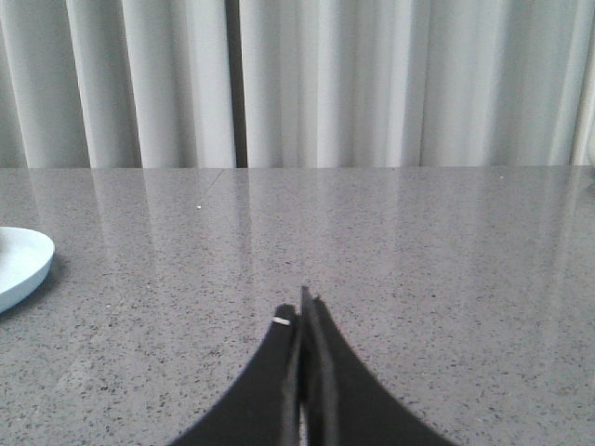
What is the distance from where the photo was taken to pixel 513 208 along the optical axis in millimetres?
541

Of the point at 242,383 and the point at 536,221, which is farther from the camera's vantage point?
the point at 536,221

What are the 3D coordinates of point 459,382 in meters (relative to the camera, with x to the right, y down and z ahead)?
(0.092, 0.095, 0.258)

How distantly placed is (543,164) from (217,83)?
0.535 meters

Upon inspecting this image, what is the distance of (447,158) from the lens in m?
0.753

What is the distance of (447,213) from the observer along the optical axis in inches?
20.87

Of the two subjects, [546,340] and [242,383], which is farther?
[546,340]

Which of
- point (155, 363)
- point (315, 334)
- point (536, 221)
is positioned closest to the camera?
point (315, 334)

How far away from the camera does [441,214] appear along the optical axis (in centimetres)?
52.7

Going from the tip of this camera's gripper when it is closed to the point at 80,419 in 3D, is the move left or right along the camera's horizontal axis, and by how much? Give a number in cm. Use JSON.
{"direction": "left", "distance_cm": 11.2}

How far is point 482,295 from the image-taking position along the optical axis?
34.8cm

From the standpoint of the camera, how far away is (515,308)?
1.084 feet

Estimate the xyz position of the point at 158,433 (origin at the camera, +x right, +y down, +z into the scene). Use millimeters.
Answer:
(-67, 108, 226)

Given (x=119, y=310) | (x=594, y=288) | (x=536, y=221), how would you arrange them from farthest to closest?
1. (x=536, y=221)
2. (x=594, y=288)
3. (x=119, y=310)

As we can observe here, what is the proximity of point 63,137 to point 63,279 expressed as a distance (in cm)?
46.0

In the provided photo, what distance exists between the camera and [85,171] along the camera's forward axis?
2.448 ft

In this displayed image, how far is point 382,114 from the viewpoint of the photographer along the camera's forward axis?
71.6 cm

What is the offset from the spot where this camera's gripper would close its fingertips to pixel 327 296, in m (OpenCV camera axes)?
(0.022, 0.033, 0.233)

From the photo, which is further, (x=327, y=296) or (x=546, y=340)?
(x=327, y=296)

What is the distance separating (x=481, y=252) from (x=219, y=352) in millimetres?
263

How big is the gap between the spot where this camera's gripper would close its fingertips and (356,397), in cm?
4.4

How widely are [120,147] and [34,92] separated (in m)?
0.148

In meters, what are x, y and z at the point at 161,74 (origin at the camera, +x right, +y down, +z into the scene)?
(-0.209, -0.216, 0.723)

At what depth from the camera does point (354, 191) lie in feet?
2.029

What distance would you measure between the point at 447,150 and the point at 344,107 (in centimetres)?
18.7

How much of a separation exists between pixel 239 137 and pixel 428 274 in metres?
0.460

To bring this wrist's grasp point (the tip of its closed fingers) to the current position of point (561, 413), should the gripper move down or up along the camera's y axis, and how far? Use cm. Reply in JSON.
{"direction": "down", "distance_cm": 7.1}
